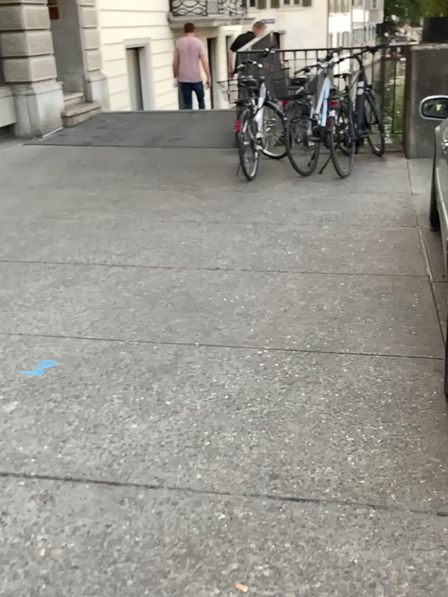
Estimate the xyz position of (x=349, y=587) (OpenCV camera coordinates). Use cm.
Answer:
(34, 78, 194)

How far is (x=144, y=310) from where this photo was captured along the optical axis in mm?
3861

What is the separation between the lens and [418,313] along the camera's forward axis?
3.73 m

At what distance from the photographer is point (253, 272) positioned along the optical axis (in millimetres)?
4366

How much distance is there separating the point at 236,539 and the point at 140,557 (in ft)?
0.93

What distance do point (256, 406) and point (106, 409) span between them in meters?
0.60

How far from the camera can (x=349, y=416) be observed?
9.12 feet

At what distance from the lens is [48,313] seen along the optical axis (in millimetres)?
3835

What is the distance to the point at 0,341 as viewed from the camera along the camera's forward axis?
11.5 feet

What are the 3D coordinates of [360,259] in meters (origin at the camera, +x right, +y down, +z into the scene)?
(0.85, -0.25, 4.56)

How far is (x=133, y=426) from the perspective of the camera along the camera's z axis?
9.04 feet

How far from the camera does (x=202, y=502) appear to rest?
230 cm

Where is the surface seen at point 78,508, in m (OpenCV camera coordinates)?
(-0.46, 0.66, 2.29)

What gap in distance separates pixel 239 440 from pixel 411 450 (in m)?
0.61

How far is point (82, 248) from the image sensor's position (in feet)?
16.0
